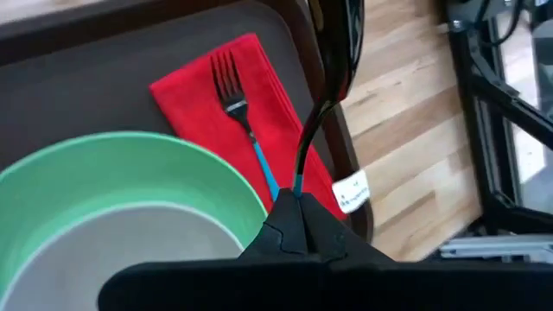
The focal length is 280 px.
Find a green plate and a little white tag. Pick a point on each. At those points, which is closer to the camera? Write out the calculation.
Green plate: at (98, 172), depth ≈ 23.1 cm
Little white tag: at (350, 189), depth ≈ 32.0 cm
Compare the depths: 23.1 < 32.0
Answer: green plate
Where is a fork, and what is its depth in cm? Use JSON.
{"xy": [227, 83], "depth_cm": 27.2}
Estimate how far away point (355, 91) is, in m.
0.340
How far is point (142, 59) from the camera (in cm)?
24.7
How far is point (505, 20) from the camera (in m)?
0.400
